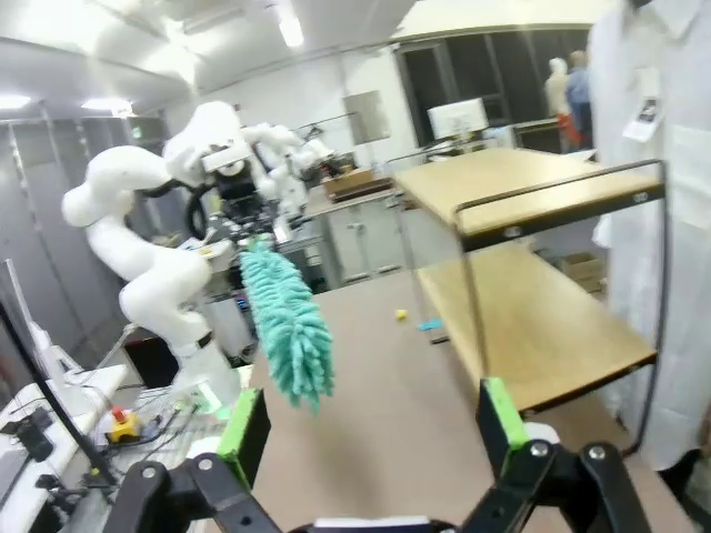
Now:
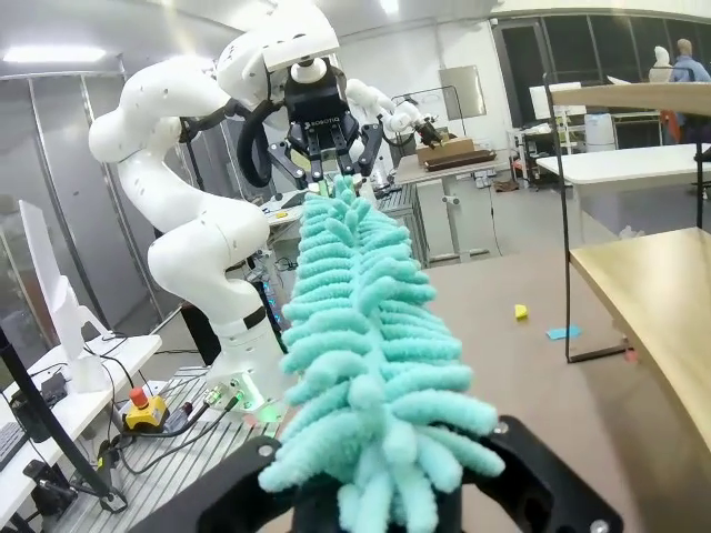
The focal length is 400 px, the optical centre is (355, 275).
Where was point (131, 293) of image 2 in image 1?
[69, 337]
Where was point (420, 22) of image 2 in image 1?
[323, 52]
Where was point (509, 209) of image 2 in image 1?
[418, 224]
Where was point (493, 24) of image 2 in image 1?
[395, 49]
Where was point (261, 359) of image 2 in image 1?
[214, 371]
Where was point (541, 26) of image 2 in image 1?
[442, 46]
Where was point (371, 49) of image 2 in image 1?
[279, 82]
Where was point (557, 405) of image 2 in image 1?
[421, 371]
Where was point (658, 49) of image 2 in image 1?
[554, 61]
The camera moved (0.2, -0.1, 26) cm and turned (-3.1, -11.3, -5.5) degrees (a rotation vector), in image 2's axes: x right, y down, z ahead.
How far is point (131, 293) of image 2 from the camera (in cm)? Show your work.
In image 1: (69, 337)
Lens distortion: too large to triangulate
Estimated depth ≈ 356.6 cm
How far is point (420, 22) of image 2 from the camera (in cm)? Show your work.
In image 1: (323, 52)
Lens distortion: too large to triangulate
Estimated depth ≈ 475.2 cm
